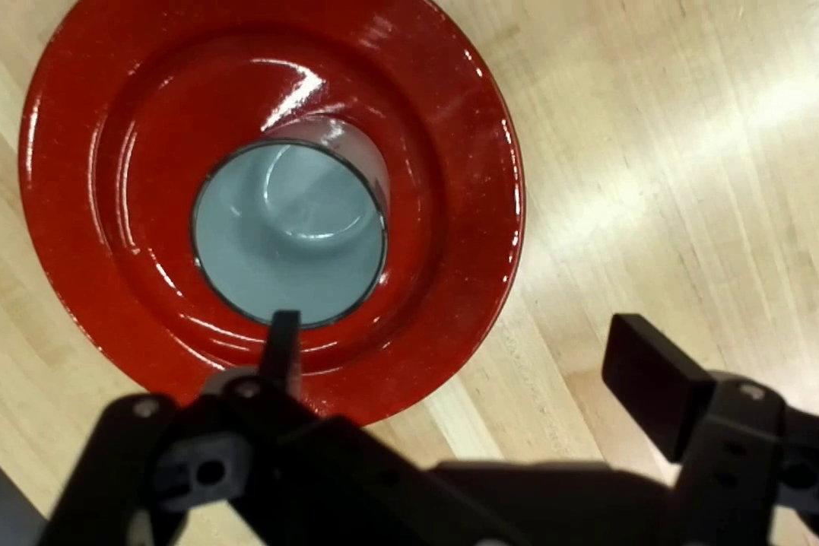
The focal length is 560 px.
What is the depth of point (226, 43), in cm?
26.8
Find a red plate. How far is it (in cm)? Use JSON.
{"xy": [70, 151], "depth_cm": 28.6}
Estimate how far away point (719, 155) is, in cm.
26.4
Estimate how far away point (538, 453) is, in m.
0.34
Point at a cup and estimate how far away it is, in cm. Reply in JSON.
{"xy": [290, 242], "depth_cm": 29.3}
